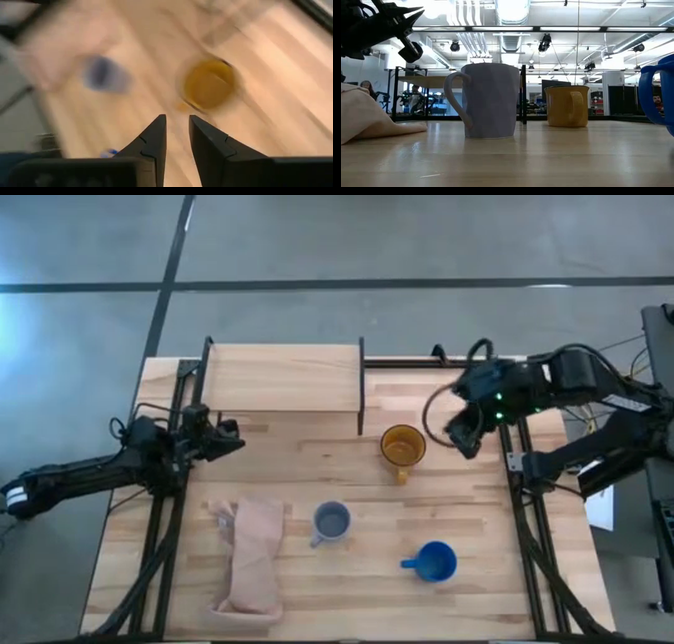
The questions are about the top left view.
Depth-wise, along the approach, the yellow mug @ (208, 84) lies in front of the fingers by 31 cm.
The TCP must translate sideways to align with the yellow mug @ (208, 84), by 9 cm right.
